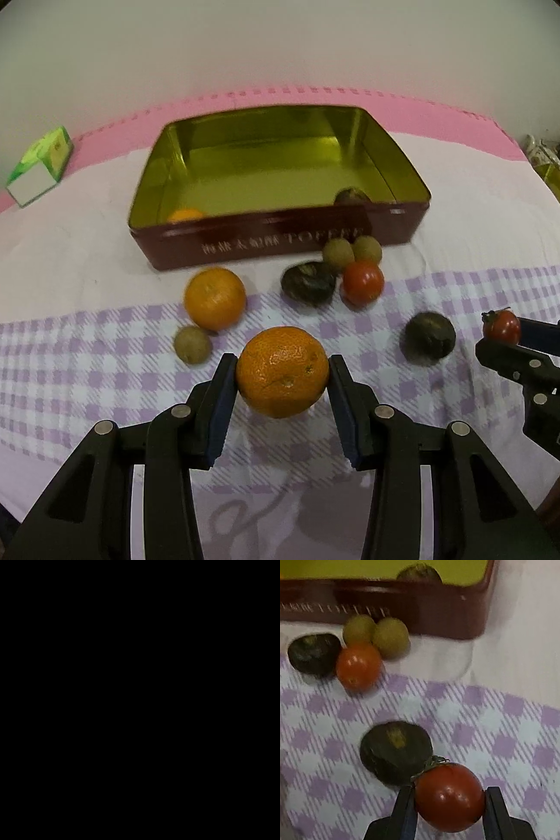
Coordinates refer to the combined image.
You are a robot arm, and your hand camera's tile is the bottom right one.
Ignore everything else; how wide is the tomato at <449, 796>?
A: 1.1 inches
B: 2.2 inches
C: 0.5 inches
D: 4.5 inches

A: 1.1 inches

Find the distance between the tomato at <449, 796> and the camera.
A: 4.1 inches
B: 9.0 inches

A: 4.1 inches

